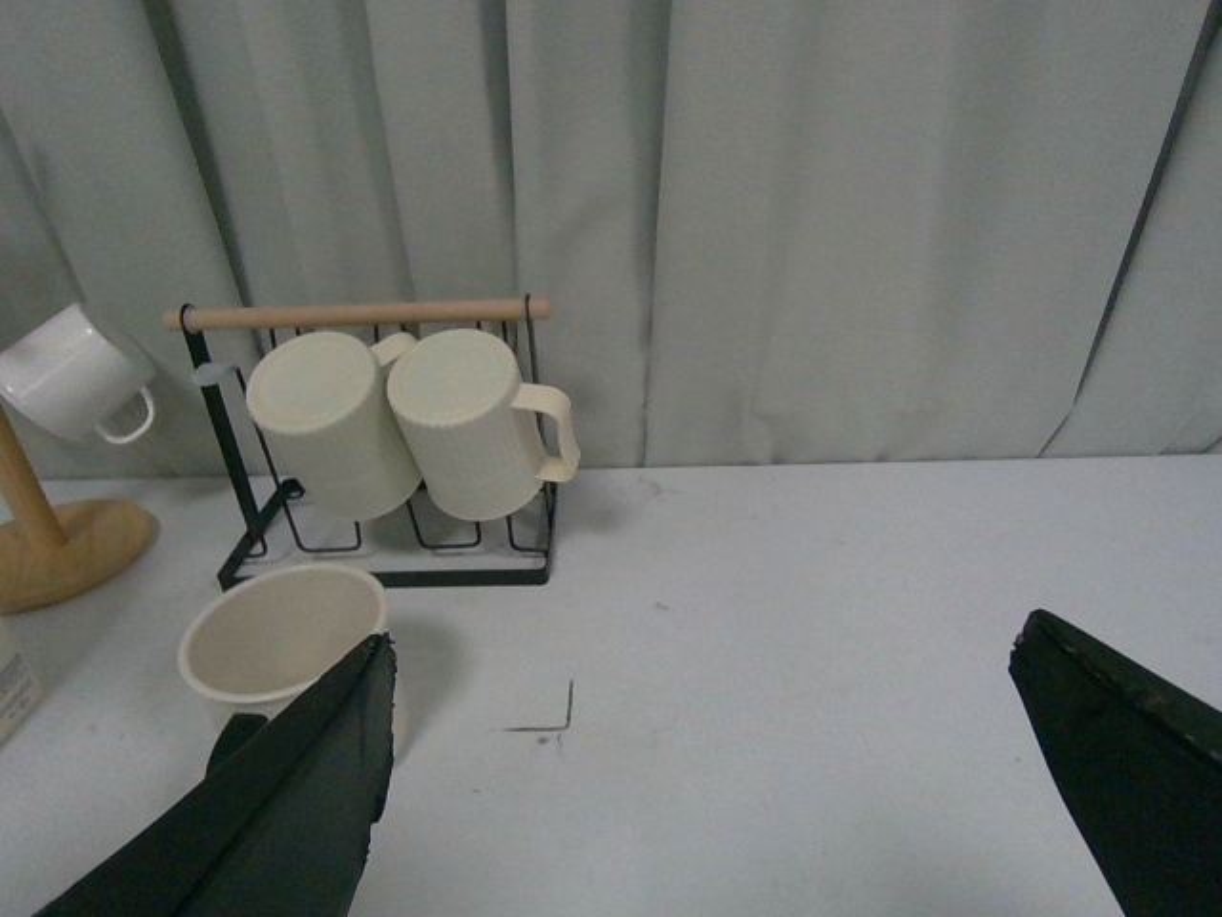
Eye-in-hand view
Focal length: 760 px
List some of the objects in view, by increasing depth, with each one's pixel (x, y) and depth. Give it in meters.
1. white mug: [262, 642], 0.403 m
2. white mug: [317, 400], 0.416 m
3. white mug: [461, 402], 0.417 m
4. white mug: [63, 375], 0.472 m
5. gray curtain: [772, 230], 0.516 m
6. wooden mug stand: [48, 554], 0.539 m
7. black wire dish rack: [415, 545], 0.557 m

